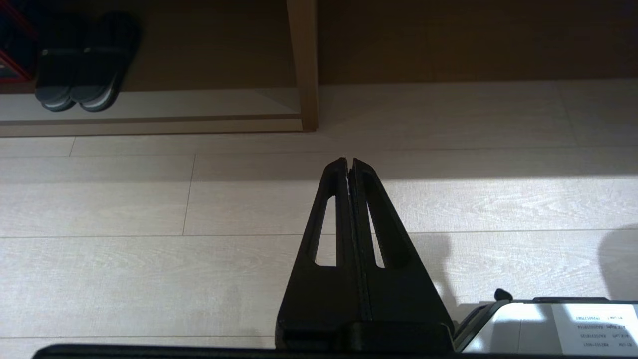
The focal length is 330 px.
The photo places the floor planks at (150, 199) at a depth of 28.8 inches.
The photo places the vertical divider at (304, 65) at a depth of 22.9 inches.
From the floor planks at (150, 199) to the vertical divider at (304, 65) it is 18.2 inches.
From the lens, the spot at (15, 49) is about 28.5 inches away.
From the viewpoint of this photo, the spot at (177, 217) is 28.1 inches away.
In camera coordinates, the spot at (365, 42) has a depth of 34.8 inches.
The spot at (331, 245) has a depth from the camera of 25.9 inches.
